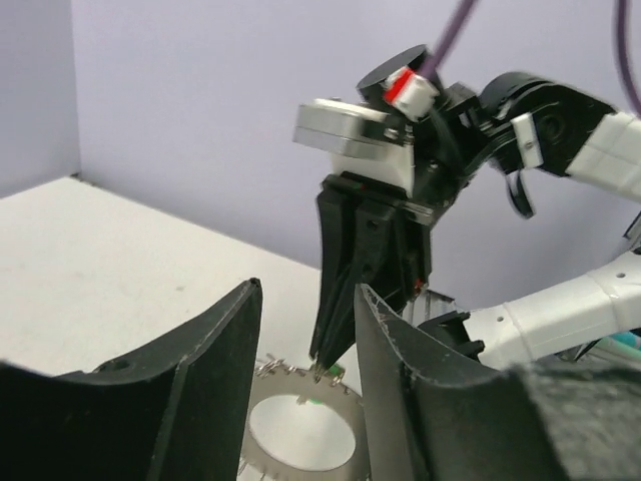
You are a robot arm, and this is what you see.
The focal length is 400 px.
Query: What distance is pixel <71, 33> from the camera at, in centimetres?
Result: 70.1 centimetres
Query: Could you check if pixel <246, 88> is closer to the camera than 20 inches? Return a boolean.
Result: False
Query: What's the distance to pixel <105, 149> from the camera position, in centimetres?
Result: 80.4 centimetres
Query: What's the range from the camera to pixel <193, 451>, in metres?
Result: 0.071 metres
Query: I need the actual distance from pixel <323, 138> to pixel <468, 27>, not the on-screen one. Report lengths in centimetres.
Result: 46.3 centimetres
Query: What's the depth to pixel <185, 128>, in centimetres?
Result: 73.6 centimetres
